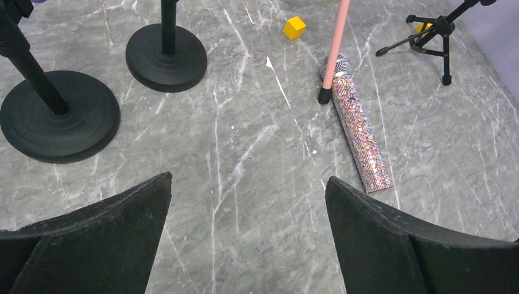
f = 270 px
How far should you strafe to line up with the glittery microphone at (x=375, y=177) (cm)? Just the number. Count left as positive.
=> -17.1
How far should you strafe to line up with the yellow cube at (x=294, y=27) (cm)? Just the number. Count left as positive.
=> -6.3
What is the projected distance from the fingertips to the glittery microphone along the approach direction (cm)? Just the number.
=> 12.6
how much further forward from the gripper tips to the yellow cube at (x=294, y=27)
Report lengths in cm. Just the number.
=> 36.3
